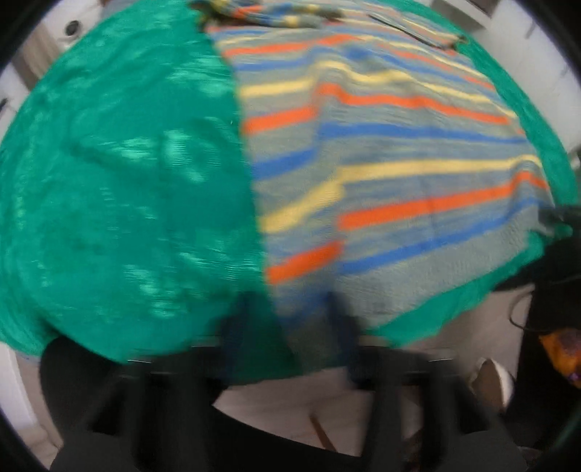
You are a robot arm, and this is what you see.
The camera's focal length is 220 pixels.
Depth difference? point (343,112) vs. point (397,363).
About 4.8 centimeters further away.
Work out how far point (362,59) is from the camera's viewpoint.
Estimated at 11.8 centimeters.
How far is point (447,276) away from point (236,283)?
It's about 11.9 centimeters.
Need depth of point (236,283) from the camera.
Estimated at 10.0 centimeters.
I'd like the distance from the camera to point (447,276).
About 10.7 centimeters from the camera.
